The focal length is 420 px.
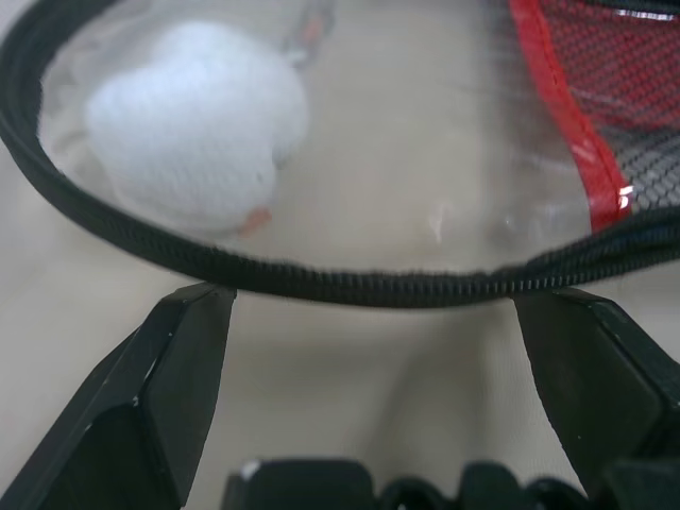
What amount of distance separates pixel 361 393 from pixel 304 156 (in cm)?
7.4

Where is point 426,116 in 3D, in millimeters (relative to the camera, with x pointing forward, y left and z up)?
(141, -30, 49)

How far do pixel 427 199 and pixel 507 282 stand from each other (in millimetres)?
55

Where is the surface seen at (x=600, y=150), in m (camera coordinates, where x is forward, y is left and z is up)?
(0.107, -0.068, 0.029)

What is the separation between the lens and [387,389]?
0.099 metres

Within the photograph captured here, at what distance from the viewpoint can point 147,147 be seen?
0.342ft

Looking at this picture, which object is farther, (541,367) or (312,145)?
(312,145)

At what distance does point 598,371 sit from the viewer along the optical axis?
0.069 meters

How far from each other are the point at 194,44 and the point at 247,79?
0.056 feet

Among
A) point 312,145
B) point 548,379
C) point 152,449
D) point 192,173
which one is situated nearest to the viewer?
point 152,449

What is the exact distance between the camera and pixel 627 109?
0.131 metres

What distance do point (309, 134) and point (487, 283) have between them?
8.4 cm

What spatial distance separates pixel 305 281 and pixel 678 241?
7.3 centimetres

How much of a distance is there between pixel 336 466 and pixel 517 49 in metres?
0.158

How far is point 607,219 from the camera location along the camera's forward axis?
98 mm

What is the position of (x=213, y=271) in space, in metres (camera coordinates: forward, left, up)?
(0.074, 0.022, -0.002)

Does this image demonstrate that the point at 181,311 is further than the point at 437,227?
No

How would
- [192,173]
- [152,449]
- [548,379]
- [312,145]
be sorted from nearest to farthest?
[152,449] → [548,379] → [192,173] → [312,145]

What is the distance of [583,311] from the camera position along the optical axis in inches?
2.87

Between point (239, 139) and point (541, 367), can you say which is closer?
point (541, 367)

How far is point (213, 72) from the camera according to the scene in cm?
11.2

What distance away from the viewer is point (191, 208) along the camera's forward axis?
0.110m

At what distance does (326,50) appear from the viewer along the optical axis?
0.515ft
